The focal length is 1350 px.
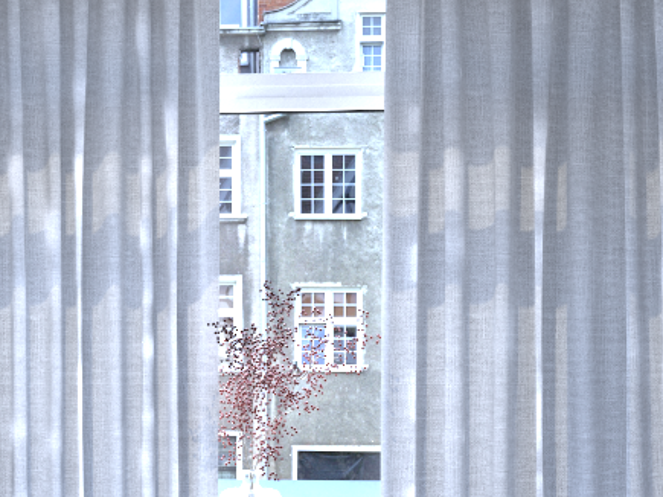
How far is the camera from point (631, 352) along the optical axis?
3494 mm

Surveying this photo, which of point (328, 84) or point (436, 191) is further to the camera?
point (328, 84)

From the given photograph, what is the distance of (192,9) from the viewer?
357 centimetres

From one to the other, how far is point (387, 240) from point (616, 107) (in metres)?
0.65

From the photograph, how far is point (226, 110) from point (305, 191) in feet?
1.07

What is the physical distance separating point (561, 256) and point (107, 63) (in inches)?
50.6

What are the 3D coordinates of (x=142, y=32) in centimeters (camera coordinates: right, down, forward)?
(-50, -56, 361)

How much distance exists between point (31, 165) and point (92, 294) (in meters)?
0.38

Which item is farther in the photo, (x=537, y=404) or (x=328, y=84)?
(x=328, y=84)

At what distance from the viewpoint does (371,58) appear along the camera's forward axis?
3.98m

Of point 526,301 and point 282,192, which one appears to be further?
point 282,192

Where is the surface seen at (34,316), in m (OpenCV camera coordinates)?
(-0.78, 0.18, 3.52)

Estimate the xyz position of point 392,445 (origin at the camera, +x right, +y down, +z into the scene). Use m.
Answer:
(0.16, 0.51, 3.50)

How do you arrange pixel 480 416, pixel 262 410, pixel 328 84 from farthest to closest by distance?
pixel 328 84
pixel 262 410
pixel 480 416

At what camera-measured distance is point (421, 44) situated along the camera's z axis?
3.55m

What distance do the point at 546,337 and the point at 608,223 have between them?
0.32m

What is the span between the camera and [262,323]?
3.93 m

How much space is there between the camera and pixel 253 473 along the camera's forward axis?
371 centimetres

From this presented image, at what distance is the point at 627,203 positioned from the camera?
353 cm

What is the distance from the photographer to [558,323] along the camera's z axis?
3477 millimetres

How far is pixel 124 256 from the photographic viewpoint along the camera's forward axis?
11.6ft

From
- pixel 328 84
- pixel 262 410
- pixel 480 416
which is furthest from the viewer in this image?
pixel 328 84

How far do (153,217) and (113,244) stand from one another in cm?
14
